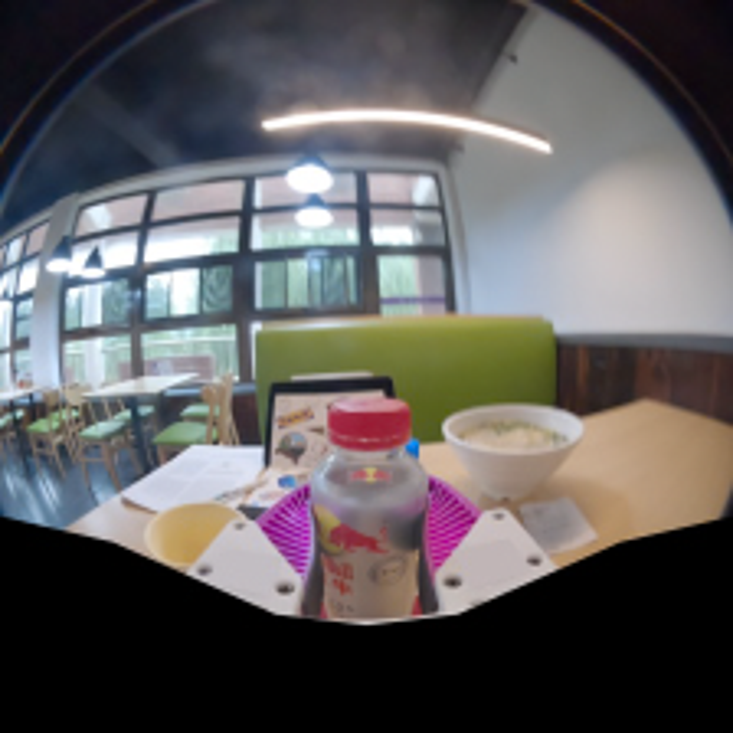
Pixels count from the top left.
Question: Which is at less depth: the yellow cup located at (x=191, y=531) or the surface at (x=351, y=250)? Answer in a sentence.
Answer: Between the surface at (x=351, y=250) and the yellow cup located at (x=191, y=531), the nearer to the camera turns out to be the yellow cup located at (x=191, y=531).

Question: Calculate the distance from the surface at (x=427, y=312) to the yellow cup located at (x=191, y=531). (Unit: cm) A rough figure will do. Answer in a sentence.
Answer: The direct distance between the surface at (x=427, y=312) and the yellow cup located at (x=191, y=531) works out to 308 cm.

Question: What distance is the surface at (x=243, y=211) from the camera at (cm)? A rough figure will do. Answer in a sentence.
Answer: From the viewpoint of this photo, the surface at (x=243, y=211) is 262 cm away.

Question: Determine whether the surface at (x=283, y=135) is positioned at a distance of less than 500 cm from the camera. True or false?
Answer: True

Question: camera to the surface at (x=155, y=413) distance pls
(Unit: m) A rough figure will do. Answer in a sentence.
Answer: The distance between the lens and the surface at (x=155, y=413) is 2.30 m.

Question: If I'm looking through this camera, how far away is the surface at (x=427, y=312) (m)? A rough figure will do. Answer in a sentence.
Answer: Measured from the camera, the surface at (x=427, y=312) is 3.07 m away.

